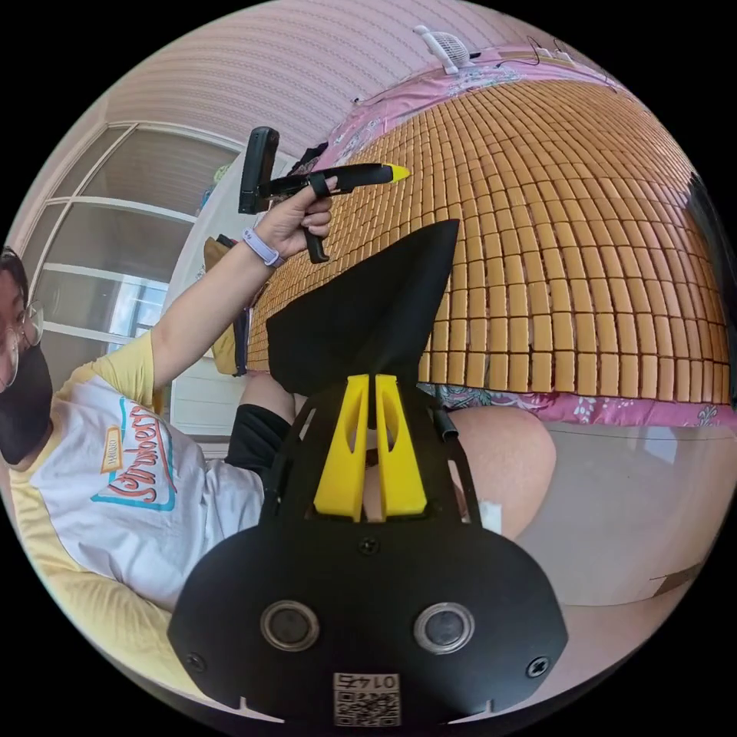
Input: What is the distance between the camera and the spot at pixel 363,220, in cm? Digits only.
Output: 44.2
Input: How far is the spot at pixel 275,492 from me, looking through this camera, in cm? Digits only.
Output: 6.1
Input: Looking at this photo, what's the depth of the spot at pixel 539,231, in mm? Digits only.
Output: 178
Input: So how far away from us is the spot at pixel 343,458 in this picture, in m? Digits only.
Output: 0.073
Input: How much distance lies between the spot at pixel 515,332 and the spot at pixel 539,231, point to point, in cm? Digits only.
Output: 13.9
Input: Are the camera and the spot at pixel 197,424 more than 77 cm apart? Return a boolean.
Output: True
